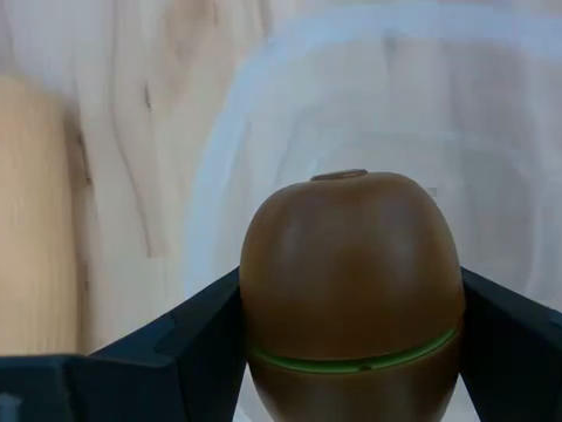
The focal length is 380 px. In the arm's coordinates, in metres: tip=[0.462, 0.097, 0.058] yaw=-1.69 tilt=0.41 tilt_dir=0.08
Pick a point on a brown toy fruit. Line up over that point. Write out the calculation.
Brown toy fruit: at (349, 287)
Spot straight below the gripper: (344, 281)
Error right in the image ≈ 0.001 m
Error up in the image ≈ 0.003 m
Image right, in the arm's axes = (cos(yaw), sin(yaw)) = (cos(-1.69), sin(-1.69)) = (-0.119, -0.993)
Image up, in the arm's axes = (-sin(yaw), cos(yaw)) = (0.993, -0.119)
Move = error right · image right + error up · image up = 0.001 · (-0.119, -0.993) + 0.003 · (0.993, -0.119) = (0.003, -0.001) m
Goal = tip + move = (0.462, 0.097) + (0.003, -0.001) = (0.465, 0.096) m
Distance to move = √(0.003² + (-0.001)²) = 0.003 m
Lined up already (within 0.02 m)? 0.003 < 0.02, so yes
